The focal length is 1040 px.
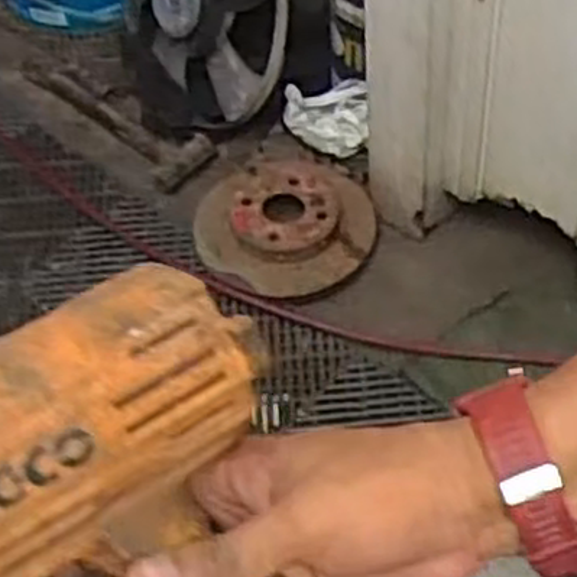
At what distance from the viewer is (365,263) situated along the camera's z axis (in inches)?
52.79

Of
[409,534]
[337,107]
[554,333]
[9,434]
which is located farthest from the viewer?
[337,107]

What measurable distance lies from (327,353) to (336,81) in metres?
0.384

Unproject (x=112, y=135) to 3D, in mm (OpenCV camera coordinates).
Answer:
(-244, -214, 1504)

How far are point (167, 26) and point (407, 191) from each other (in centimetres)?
40.7

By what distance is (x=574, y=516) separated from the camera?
380 mm

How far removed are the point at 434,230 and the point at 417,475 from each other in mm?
1000

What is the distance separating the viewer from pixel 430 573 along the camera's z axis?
1.275 feet

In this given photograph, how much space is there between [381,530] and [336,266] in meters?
0.979

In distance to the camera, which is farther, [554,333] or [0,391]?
[554,333]

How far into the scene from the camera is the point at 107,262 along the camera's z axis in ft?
4.626

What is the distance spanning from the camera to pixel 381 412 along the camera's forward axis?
1.259 metres

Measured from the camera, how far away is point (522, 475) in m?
0.367

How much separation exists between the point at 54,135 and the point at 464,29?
66.2 cm

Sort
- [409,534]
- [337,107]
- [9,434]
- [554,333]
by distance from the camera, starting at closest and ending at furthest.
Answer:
1. [9,434]
2. [409,534]
3. [554,333]
4. [337,107]

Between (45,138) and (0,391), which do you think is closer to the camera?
(0,391)

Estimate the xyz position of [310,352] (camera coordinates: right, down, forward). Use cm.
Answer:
(2.9, 8.0, 130.0)

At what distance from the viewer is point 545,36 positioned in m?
1.053

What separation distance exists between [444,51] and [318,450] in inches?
32.65

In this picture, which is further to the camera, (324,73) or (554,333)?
(324,73)

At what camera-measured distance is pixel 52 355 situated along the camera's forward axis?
348mm

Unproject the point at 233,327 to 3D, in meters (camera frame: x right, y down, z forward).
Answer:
(-0.018, 0.014, 0.362)

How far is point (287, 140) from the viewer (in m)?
1.452
